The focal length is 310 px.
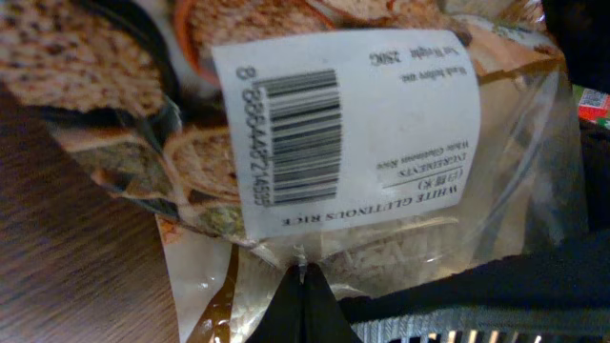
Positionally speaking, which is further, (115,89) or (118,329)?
(118,329)

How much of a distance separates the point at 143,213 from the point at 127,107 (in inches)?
1.23

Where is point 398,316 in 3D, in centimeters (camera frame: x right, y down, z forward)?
(2.2, 3.5, 7.3)

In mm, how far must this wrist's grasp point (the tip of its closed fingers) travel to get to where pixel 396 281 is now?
32

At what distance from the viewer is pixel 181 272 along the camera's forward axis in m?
0.08

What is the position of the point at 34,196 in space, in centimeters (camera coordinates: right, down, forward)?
(-5.3, 0.5, 6.0)

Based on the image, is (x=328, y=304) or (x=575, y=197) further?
(x=575, y=197)

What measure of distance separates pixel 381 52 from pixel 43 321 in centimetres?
9.3

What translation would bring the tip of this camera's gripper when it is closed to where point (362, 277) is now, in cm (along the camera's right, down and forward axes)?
(1.9, 0.0, 0.5)

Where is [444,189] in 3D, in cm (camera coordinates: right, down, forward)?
(3.5, 0.4, 7.8)

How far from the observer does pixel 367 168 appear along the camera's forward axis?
67mm

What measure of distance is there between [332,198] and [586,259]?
0.05 m

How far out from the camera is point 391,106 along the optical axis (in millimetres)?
63

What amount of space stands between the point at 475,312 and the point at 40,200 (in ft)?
0.31

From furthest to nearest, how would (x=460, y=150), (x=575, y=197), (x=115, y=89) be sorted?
(x=575, y=197) → (x=460, y=150) → (x=115, y=89)

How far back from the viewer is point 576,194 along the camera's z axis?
9.3 centimetres

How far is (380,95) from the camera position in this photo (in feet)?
0.20

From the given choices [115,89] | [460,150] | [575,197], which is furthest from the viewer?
[575,197]

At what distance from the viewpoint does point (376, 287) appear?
103 millimetres

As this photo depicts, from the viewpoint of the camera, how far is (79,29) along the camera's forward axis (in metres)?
0.05

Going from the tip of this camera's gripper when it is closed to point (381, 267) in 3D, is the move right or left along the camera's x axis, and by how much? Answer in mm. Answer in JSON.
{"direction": "right", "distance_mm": 25}

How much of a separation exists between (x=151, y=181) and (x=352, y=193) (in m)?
0.04

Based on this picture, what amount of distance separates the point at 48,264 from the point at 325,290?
2.42 inches

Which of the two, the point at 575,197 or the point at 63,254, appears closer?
the point at 63,254

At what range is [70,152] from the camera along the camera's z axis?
0.06 m

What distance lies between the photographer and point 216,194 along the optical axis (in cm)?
6.5
